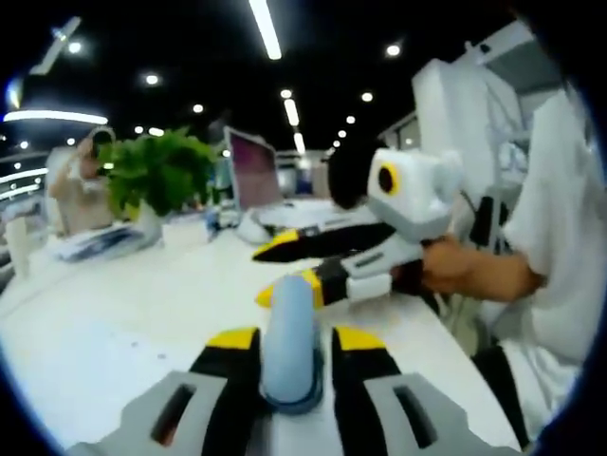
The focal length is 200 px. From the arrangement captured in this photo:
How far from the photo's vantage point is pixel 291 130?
5155mm

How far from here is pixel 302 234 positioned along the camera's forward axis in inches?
7.19

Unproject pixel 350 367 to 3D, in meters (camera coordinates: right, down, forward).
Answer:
(0.019, 0.055, 0.070)

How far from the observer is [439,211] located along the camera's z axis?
129mm

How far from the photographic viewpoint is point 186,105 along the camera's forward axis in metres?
3.117

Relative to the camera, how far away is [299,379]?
0.062 m

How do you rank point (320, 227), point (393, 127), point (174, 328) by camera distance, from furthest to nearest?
point (393, 127), point (320, 227), point (174, 328)

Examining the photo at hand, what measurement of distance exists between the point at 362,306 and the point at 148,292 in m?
0.230

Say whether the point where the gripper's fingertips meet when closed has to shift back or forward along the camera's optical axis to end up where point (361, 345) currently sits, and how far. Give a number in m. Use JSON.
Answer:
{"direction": "back", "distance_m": 0.039}

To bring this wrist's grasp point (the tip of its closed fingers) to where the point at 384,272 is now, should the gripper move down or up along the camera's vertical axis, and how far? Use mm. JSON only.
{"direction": "up", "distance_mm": 25}

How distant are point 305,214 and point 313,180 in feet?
16.993

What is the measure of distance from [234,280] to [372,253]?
0.155 meters

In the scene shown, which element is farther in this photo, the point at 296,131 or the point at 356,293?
the point at 296,131

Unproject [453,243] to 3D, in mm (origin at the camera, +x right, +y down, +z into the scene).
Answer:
(142, 7, 154)

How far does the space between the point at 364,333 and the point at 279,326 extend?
4.7 cm

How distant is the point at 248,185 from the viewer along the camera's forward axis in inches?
20.36

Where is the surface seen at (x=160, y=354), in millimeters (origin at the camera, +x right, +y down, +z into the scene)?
(-99, 82, 96)

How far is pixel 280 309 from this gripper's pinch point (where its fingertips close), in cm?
4.1

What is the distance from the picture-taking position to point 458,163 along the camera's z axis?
4.33 inches

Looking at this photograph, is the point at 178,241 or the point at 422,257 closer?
the point at 422,257

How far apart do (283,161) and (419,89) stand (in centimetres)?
411.8

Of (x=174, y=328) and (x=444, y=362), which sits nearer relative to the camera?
(x=444, y=362)

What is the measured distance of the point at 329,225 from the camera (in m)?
0.188

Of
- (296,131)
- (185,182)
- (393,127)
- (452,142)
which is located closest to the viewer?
(185,182)

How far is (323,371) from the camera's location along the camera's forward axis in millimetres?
98

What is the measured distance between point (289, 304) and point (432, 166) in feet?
0.435

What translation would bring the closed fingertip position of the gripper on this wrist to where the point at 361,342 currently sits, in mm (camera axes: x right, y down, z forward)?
(31, 3, -36)
